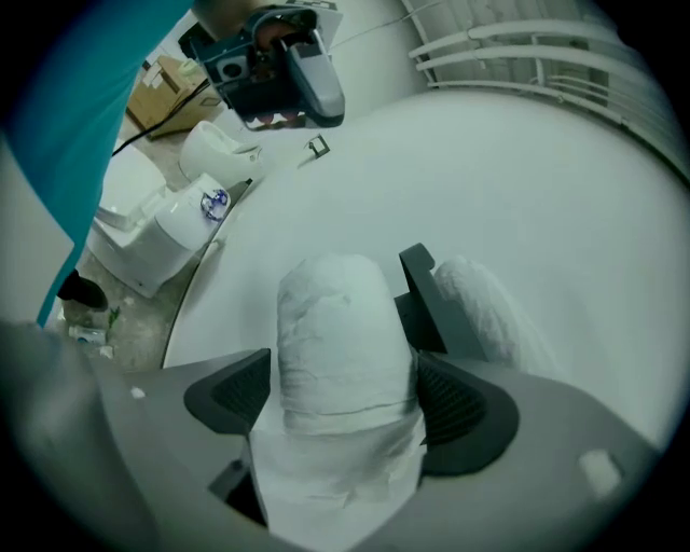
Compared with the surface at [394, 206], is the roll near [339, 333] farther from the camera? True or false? false
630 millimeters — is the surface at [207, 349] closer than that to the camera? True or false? true
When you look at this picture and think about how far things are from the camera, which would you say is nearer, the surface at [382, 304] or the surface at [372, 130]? the surface at [382, 304]
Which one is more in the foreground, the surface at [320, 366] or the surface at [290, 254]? the surface at [320, 366]
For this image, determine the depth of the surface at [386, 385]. about 64 millimeters
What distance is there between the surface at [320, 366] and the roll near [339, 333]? about 17 millimeters
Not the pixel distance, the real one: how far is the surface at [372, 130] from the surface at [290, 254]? about 786 millimeters
